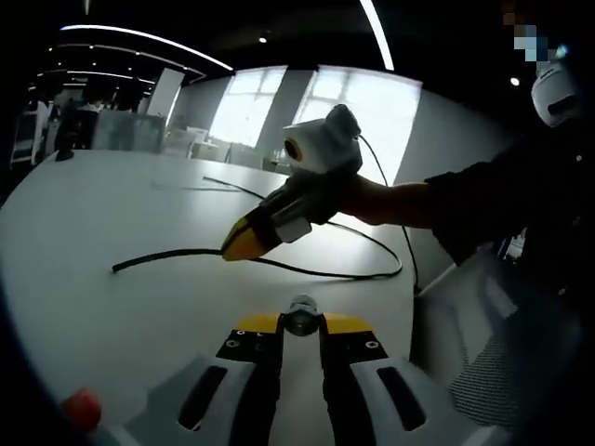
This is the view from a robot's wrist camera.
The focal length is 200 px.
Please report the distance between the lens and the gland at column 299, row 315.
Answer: 110 mm.
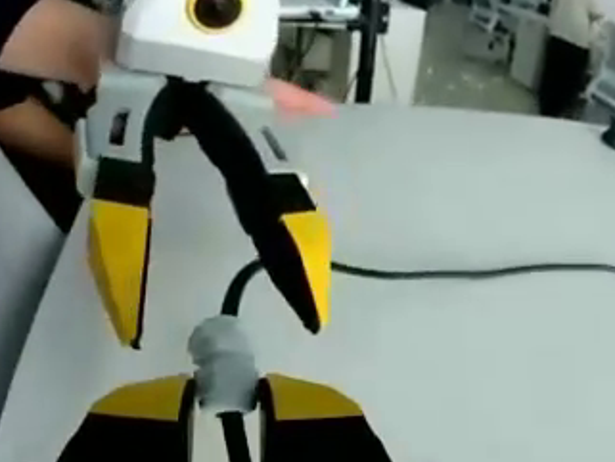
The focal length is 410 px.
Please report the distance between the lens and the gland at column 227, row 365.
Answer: 110 mm.
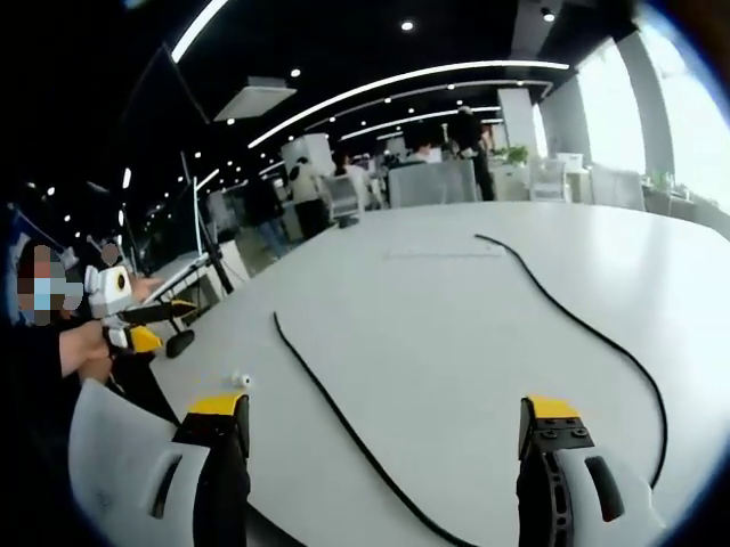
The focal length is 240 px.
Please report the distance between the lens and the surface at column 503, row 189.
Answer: 2783 mm.
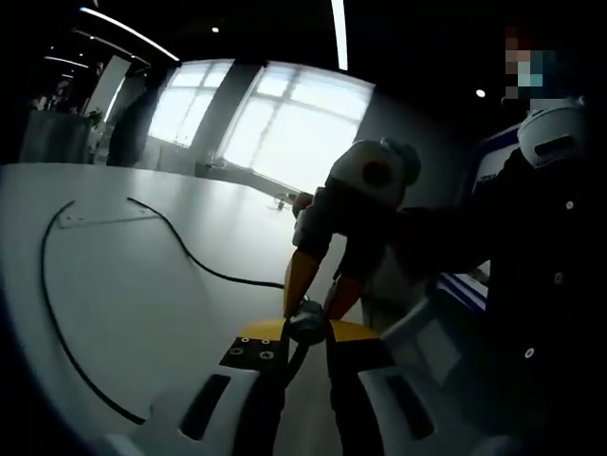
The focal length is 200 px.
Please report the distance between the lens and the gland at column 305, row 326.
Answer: 105 mm.
